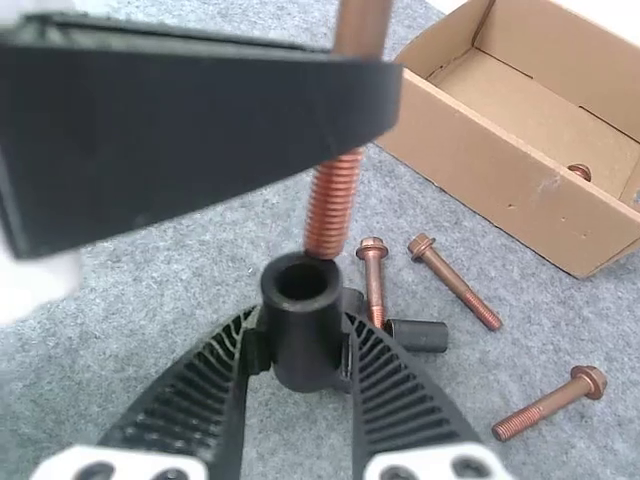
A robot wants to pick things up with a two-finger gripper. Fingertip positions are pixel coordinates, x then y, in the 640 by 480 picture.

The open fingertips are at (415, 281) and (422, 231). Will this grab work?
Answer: Yes

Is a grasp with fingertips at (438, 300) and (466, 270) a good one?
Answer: Yes

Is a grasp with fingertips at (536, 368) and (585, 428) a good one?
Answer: Yes

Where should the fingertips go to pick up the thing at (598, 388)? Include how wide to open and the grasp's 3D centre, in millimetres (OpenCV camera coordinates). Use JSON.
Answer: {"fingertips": [[525, 379], [565, 433]], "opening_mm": 34, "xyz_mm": [124, 96, 261]}

